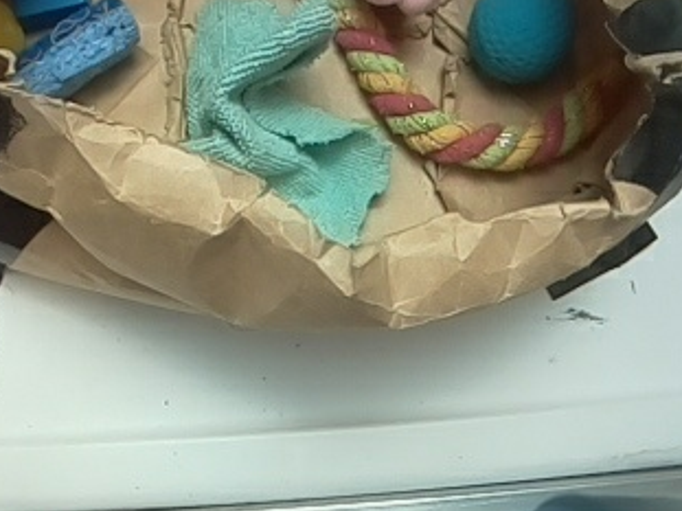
[request] Taking 200 millimetres as the threshold, is the point at column 154, row 60 beyond it from the camera? Write 1 for yes and 0 for no.
[reply] 1
[request] Camera distance of the white lid @ column 273, row 406? A rough figure will do. Don't use digits.
[reply] Two hundred ninety-two millimetres
[request] Depth reading at the brown paper bowl @ column 207, row 220? A rough figure will do. Don't use digits.
[reply] One hundred ninety-four millimetres
[request] Estimate how far the mint cloth @ column 283, row 99 lies from the white lid @ column 273, row 406 in the physical scene. A rough figure will do. Don't use digits.
[reply] One hundred twenty-two millimetres
[request] Does the camera see the point at column 439, row 277 at a greater distance than the point at column 461, row 44? Write 1 for yes and 0 for no.
[reply] 0
[request] Let me know the depth of the mint cloth @ column 283, row 99. A rough figure will do. Don't use digits.
[reply] Two hundred eighty-six millimetres
[request] depth check: the point at column 415, row 207 vs the point at column 523, row 240, which is farther
[reply] The point at column 415, row 207
